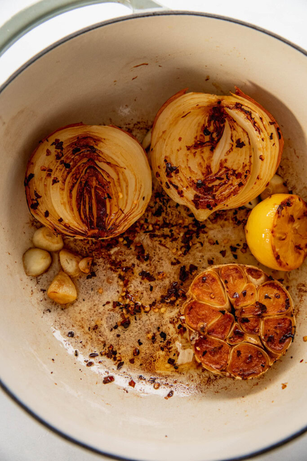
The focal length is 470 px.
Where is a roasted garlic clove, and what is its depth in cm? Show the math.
Location: (248, 361)
Opposite edges: (229, 363), (269, 359)
Span in the image = √((269 − 229)² + (363 − 359)²) = 40 px
Physical span ≈ 2.5 cm
Depth = focal length × physical span ÷ span in the image = 470 × 2.5 ÷ 40 = 29.4 cm
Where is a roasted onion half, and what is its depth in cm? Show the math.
Location: (214, 150)
Opposite edges: (150, 151), (282, 149)
Span in the image = √((282 − 150)² + (151 − 149)²) = 132 px
Physical span ≈ 8.4 cm
Depth = focal length × physical span ÷ span in the image = 470 × 8.4 ÷ 132 = 29.9 cm
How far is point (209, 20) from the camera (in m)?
0.27
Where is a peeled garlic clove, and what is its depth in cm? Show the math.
Location: (62, 289)
Opposite edges: (58, 272), (65, 304)
Span in the image = √((65 − 58)² + (304 − 272)²) = 33 px
Physical span ≈ 2.2 cm
Depth = focal length × physical span ÷ span in the image = 470 × 2.2 ÷ 33 = 31.3 cm
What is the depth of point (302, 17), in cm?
27.7
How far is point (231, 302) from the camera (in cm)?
30.0
